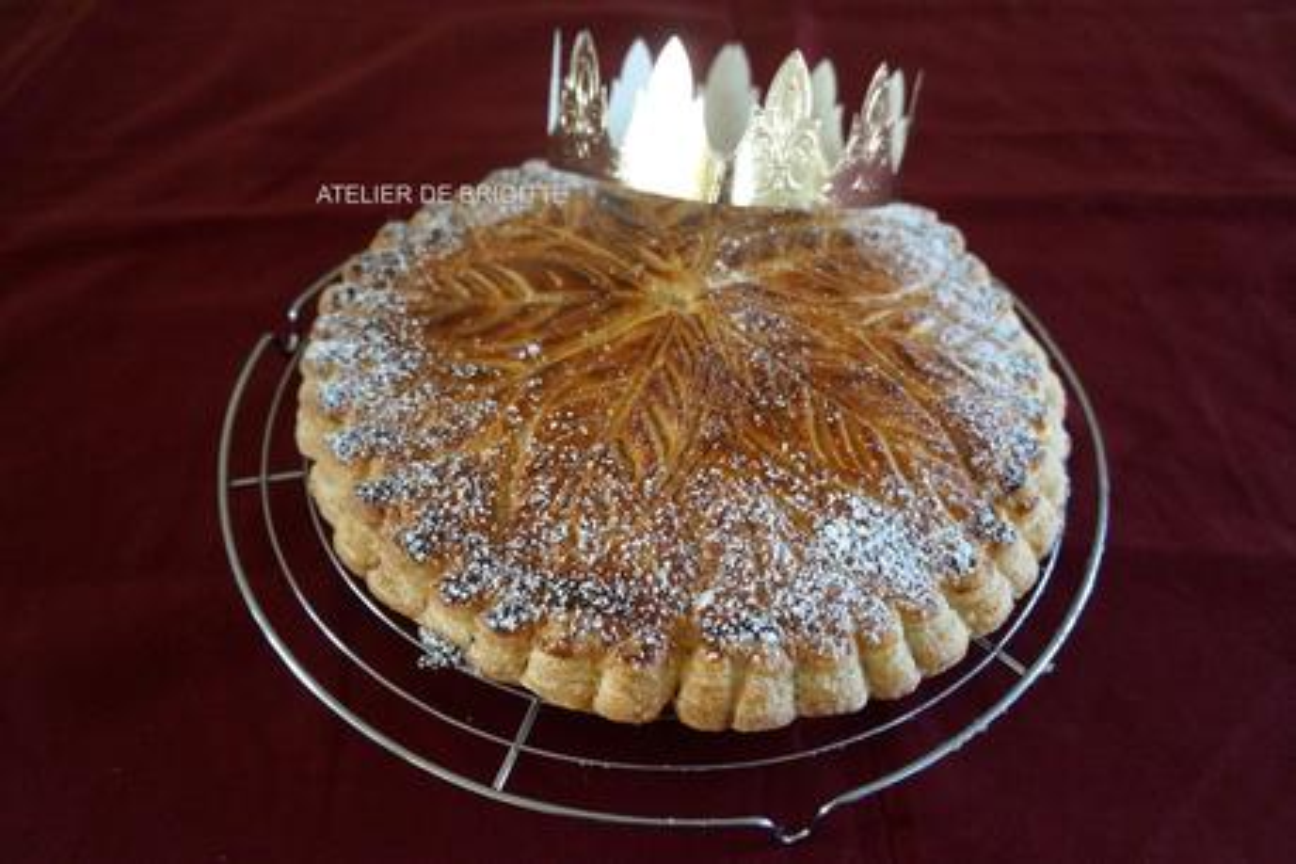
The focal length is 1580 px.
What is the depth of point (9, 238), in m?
0.74
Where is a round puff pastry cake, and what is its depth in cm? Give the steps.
Position in the image: (681, 447)
Opposite edges: (303, 402), (1065, 492)
Apparent size = sqrt((1065 - 303)^2 + (492 - 402)^2) = 767 px
True size ≈ 27.5 cm
Distance from the camera = focal length * true size / apparent size = 1580 * 27.5 / 767 = 56.6 cm
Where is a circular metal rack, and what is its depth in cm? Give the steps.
Position in the image: (591, 746)
Opposite edges: (244, 594), (998, 712)
Apparent size = sqrt((998 - 244)^2 + (712 - 594)^2) = 763 px
True size ≈ 28.0 cm
Distance from the camera = focal length * true size / apparent size = 1580 * 28.0 / 763 = 58.0 cm
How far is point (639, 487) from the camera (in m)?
0.55
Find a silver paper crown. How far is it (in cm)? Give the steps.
Position in the image: (727, 128)
Opposite edges: (549, 108), (902, 148)
Apparent size = sqrt((902 - 549)^2 + (148 - 108)^2) = 355 px
True size ≈ 13.6 cm
Distance from the camera = focal length * true size / apparent size = 1580 * 13.6 / 355 = 60.5 cm
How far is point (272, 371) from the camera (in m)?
0.70
